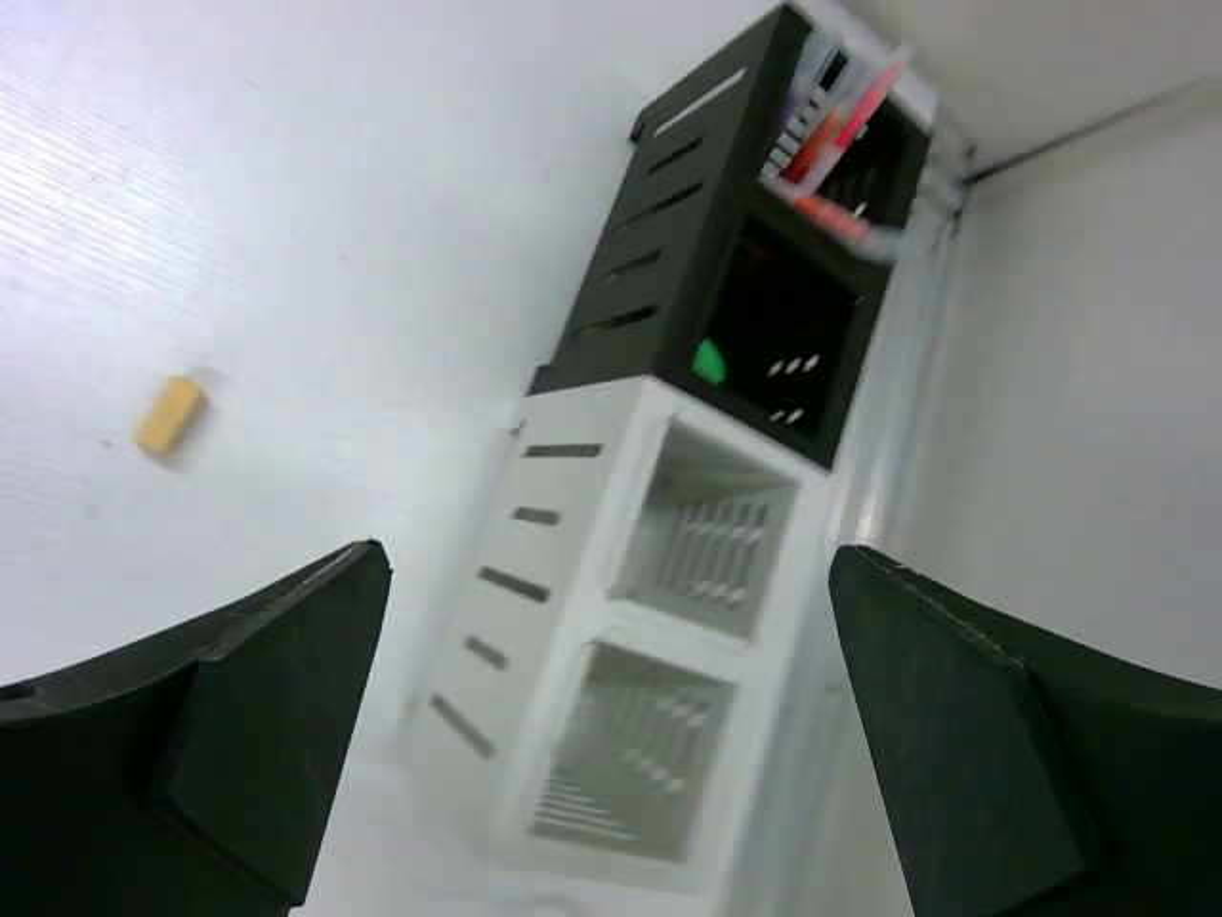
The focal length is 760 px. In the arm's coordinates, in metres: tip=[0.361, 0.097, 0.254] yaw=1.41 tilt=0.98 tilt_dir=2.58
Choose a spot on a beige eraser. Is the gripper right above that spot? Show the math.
Beige eraser: at (180, 400)
Going straight down, the gripper lands at: (355, 507)
Gap right in the picture ≈ -0.075 m
Gap up in the picture ≈ 0.048 m
Picture right, in the arm's axes = (cos(yaw), sin(yaw)) = (cos(1.41), sin(1.41)) = (0.160, 0.987)
Picture up, in the arm's axes = (-sin(yaw), cos(yaw)) = (-0.987, 0.160)
Move = gap right × picture right + gap up × picture up = -0.075 × (0.160, 0.987) + 0.048 × (-0.987, 0.160) = (-0.059, -0.066) m
Target = tip + move = (0.361, 0.097) + (-0.059, -0.066) = (0.302, 0.031) m
Distance to move = √((-0.059)² + (-0.066)²) = 0.089 m
Lined up (within 0.02 m)? 0.089 ≥ 0.02, so no
